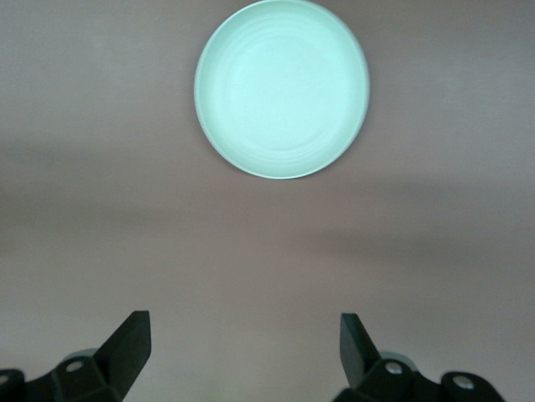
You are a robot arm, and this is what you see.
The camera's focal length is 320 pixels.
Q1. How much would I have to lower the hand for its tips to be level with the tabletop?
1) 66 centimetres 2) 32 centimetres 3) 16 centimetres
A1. 2

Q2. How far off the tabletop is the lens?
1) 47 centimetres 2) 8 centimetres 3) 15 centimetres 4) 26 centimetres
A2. 1

